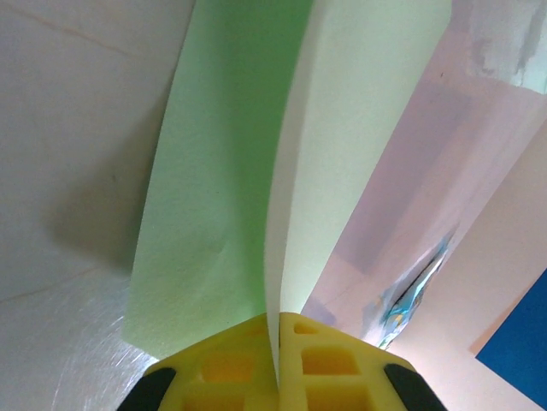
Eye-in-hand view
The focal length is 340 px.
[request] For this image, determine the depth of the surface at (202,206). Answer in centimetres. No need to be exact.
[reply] It's about 8 cm away.
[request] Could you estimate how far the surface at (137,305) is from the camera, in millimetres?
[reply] 80 mm.
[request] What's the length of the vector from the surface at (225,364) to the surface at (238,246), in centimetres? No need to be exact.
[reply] ~3 cm
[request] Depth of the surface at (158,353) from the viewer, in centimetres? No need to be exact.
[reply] I'd estimate 10 cm.
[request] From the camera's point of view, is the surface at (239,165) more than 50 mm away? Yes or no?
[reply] yes
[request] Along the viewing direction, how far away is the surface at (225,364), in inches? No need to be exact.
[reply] It's roughly 3 in from the lens.
